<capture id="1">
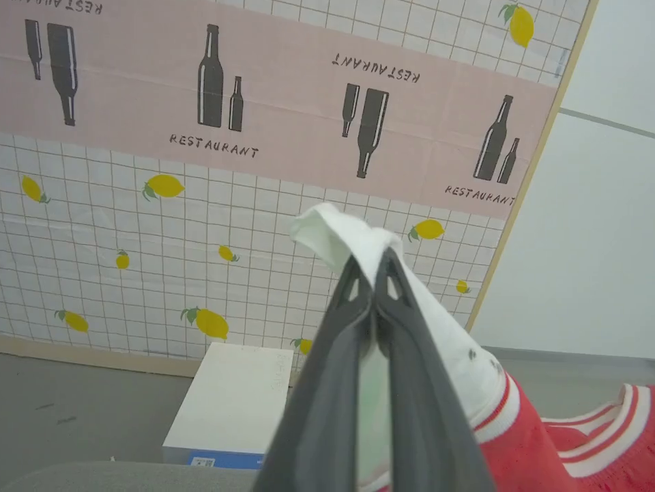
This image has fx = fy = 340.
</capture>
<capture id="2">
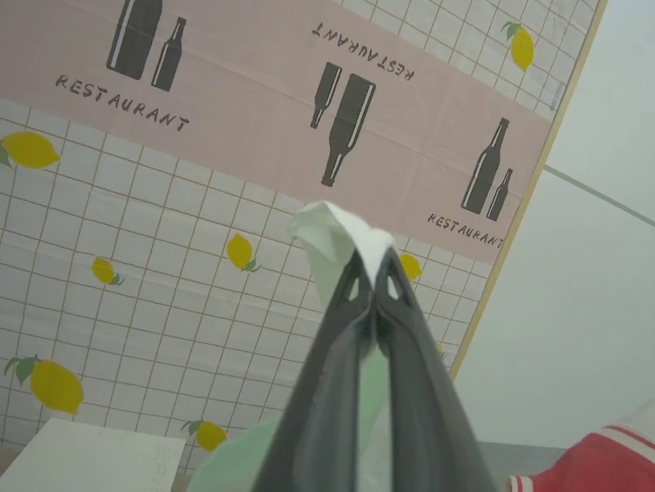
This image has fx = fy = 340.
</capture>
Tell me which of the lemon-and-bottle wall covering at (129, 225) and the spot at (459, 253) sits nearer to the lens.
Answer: lemon-and-bottle wall covering at (129, 225)
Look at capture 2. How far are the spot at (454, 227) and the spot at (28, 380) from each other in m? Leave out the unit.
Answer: 0.741
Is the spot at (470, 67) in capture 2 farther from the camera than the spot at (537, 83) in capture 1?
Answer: Nope
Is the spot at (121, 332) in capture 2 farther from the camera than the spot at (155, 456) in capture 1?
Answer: Nope
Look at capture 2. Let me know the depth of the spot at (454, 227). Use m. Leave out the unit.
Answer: 0.601
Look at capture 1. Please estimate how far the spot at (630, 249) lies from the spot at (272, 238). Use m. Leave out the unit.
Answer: 1.141
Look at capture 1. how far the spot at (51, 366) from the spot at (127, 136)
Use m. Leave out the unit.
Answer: 0.692
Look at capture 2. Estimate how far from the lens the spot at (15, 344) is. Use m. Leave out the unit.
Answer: 0.527
